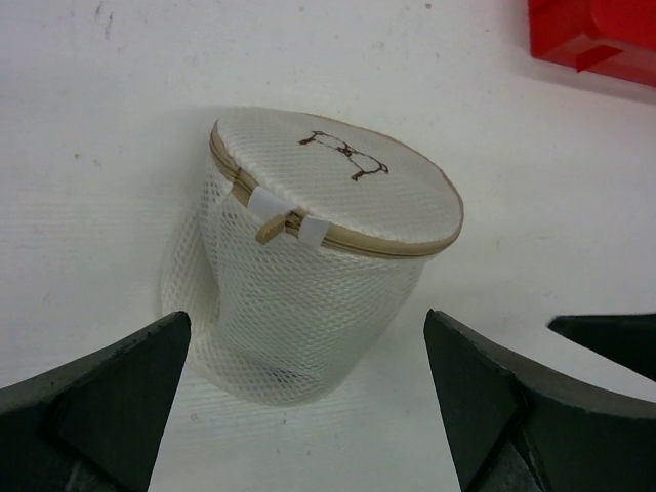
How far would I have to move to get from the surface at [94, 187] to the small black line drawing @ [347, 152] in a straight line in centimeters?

About 16.6 centimeters.

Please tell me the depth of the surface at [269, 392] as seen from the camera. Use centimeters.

About 29.3 centimeters.

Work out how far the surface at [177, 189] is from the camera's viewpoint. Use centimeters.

About 27.7 centimeters.

